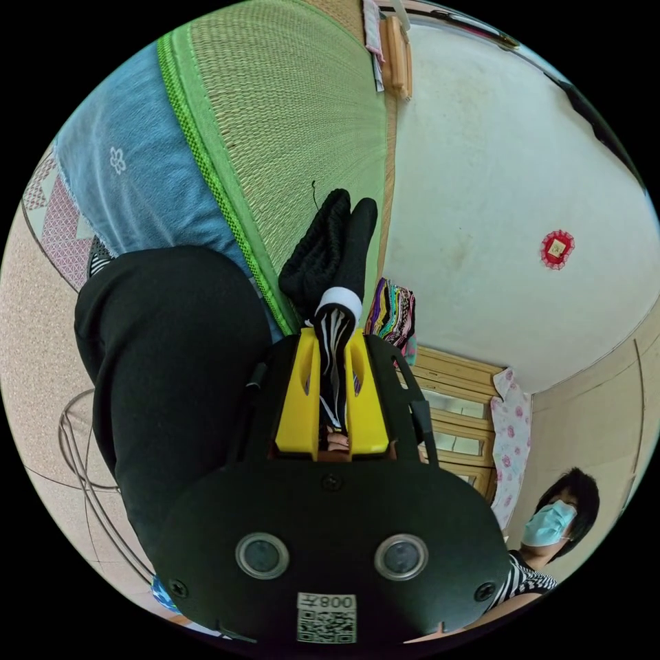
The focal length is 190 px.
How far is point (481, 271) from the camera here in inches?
36.23

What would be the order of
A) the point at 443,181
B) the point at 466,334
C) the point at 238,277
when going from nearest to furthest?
the point at 238,277, the point at 443,181, the point at 466,334

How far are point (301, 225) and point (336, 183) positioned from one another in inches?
4.90

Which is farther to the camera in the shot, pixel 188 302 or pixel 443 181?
pixel 443 181

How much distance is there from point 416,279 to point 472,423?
1299 mm

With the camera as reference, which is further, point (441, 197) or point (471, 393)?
point (471, 393)

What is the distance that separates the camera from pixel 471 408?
53.40 inches

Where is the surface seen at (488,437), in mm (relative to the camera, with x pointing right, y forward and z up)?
(1344, 1189, -871)

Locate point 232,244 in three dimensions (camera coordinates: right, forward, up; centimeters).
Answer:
(-8.5, 14.2, 7.8)

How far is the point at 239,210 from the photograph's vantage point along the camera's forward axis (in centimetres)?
11.3

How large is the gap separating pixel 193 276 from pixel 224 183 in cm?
6.6

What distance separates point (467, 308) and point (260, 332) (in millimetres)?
1441

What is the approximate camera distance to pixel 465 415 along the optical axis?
1.341 meters

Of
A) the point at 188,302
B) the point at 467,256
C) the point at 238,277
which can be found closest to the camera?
the point at 188,302

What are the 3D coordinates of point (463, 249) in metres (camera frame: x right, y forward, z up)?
(0.743, 0.884, 0.485)

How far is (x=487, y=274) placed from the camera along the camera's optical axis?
0.919m

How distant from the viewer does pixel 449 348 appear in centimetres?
153.4

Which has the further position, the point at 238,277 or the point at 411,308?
the point at 411,308

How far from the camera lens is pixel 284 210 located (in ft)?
0.554

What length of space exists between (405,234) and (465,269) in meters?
0.425

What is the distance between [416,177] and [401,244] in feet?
1.306

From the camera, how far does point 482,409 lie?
1332 millimetres

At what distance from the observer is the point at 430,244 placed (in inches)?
37.29
